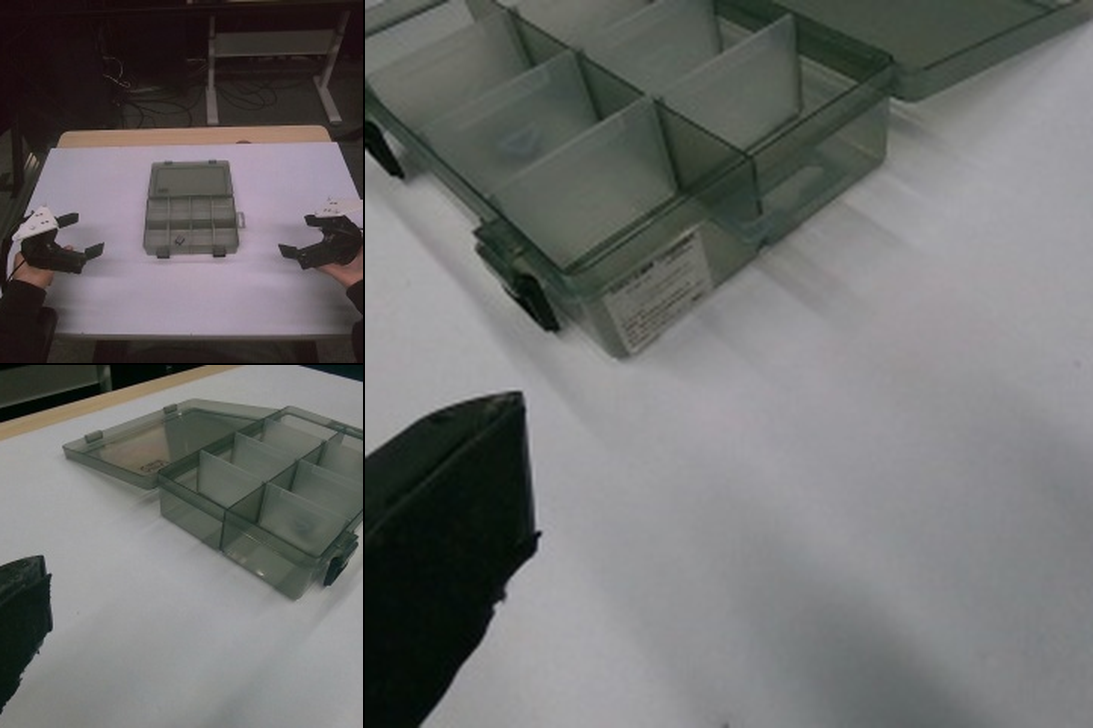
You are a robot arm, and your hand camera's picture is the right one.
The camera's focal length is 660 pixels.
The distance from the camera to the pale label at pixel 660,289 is 7.8 inches.
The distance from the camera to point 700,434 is 7.5 inches.
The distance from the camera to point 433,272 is 9.8 inches.
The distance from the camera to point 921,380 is 7.4 inches.
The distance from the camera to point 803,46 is 9.5 inches.
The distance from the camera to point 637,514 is 7.1 inches.
